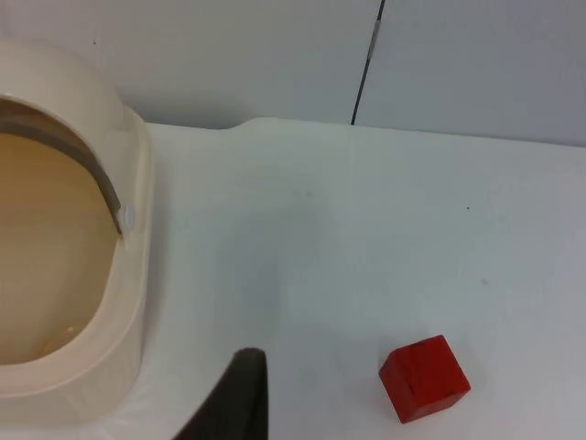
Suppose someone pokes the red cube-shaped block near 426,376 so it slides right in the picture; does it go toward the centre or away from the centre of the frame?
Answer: away from the centre
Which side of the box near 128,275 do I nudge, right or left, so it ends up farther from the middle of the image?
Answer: right
